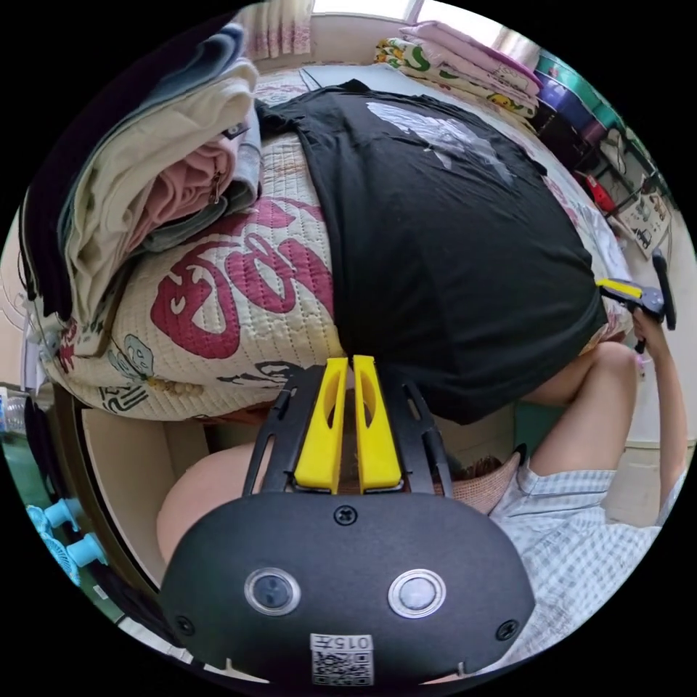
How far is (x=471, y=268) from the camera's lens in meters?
0.18

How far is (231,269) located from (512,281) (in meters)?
0.30

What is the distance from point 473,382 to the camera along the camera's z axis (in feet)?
0.55

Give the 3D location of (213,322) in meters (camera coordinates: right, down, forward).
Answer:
(-0.128, -0.031, 0.163)

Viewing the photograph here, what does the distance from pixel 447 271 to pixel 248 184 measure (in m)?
0.23

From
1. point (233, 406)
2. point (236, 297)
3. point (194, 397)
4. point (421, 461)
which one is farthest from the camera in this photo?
point (233, 406)

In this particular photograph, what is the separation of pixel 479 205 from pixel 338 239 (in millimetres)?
205

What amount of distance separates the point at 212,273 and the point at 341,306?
0.13 metres

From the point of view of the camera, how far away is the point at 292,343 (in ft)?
0.60

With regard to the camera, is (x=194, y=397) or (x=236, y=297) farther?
(x=194, y=397)

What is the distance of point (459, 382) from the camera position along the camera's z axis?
169 millimetres

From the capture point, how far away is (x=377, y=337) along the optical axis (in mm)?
179

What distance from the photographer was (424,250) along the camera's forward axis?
0.18 m

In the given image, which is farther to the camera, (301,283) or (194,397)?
(194,397)

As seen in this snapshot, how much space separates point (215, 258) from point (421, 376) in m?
0.23

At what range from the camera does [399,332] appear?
0.577 feet

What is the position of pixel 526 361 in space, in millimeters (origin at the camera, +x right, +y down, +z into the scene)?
(190, 6, 172)

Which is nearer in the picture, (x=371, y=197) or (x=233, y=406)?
(x=371, y=197)

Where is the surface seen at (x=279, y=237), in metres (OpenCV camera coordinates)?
(-0.071, -0.118, 0.176)

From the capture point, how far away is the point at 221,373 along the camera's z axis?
193 millimetres

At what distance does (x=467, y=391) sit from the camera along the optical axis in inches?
6.63

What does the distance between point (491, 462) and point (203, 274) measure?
0.66 m

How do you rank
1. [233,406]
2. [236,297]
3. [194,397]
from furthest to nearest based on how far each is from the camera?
1. [233,406]
2. [194,397]
3. [236,297]
